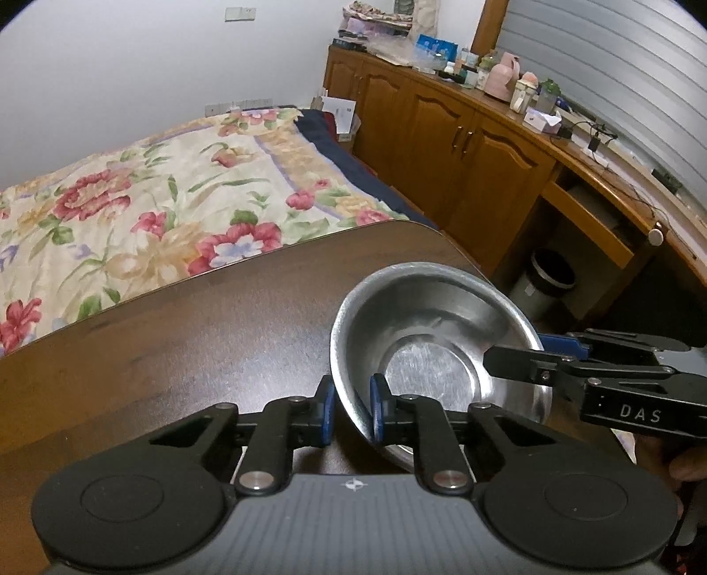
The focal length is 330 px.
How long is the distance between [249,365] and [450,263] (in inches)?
7.41

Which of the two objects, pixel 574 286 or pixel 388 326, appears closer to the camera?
pixel 388 326

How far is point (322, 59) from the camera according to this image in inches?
63.08

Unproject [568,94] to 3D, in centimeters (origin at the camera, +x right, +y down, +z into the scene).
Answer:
(96.7, -97.0, 103.3)

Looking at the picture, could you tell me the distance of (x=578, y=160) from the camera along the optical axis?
84.6 cm

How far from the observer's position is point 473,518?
0.048 meters

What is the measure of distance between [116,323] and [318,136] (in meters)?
1.016

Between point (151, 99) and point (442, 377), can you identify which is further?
point (151, 99)

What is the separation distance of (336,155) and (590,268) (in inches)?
45.67

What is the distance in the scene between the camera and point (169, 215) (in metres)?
0.653

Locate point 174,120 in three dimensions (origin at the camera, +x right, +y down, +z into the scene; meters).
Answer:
(-1.013, -1.042, 1.410)

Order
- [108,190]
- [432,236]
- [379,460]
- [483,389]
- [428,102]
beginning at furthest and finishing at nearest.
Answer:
[428,102]
[108,190]
[432,236]
[483,389]
[379,460]

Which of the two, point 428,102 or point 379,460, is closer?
point 379,460

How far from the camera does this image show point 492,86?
1.121 m

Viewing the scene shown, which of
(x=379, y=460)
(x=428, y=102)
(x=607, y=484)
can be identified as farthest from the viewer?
(x=428, y=102)

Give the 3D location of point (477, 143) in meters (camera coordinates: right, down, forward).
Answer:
(0.459, -0.627, 1.088)

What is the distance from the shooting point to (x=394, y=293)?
20.1 cm

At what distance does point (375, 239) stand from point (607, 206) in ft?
3.589

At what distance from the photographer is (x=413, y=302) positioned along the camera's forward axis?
210mm

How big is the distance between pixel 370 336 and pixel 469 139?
121.0 cm

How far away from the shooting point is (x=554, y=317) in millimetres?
1335

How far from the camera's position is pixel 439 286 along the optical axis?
209 mm

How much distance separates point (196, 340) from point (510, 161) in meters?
1.177
